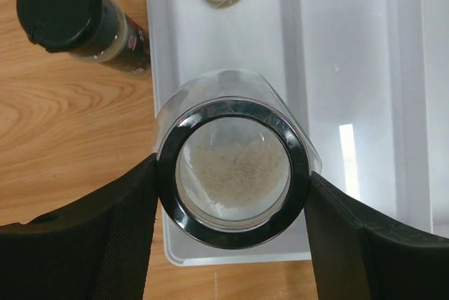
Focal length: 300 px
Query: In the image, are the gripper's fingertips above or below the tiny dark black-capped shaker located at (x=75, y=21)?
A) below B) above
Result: A) below
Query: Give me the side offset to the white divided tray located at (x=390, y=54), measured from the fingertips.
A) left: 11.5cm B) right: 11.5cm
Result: B) right: 11.5cm
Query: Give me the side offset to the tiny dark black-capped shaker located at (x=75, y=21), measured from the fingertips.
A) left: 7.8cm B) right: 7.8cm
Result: A) left: 7.8cm
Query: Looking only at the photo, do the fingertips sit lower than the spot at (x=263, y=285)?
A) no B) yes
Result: A) no
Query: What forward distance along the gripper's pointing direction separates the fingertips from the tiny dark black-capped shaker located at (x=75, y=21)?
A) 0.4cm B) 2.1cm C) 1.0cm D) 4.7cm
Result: D) 4.7cm
